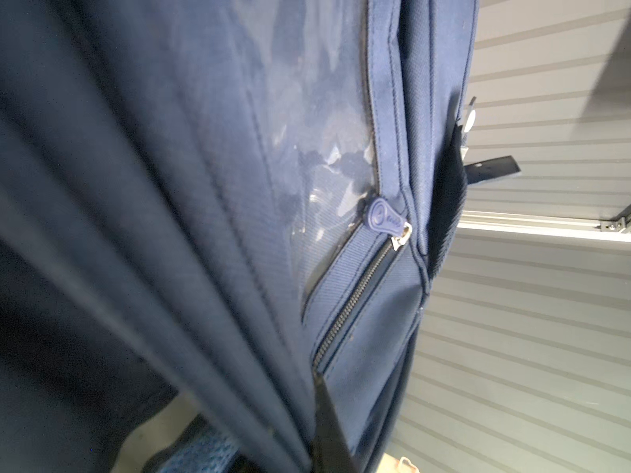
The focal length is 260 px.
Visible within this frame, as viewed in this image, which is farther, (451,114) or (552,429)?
(552,429)

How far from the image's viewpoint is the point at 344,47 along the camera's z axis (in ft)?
0.302

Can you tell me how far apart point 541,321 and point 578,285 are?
11.7 cm

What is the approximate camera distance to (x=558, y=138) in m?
0.509

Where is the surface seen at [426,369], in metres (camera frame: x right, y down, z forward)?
(0.308, 0.350, 0.770)

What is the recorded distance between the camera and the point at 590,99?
1.416 ft

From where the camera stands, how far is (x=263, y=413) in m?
0.068

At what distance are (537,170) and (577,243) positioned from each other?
0.909ft

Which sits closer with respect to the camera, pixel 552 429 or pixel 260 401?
pixel 260 401

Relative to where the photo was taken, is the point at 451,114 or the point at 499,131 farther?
the point at 499,131

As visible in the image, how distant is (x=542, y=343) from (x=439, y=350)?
0.753 ft

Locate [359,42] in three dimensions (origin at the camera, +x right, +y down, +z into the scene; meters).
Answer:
(0.015, -0.065, 0.097)

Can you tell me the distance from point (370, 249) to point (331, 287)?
0.090 ft

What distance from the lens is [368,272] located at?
12.5 centimetres

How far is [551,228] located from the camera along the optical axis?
0.744 metres

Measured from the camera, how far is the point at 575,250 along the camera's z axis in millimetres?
718

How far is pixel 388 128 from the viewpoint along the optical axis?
0.395 feet
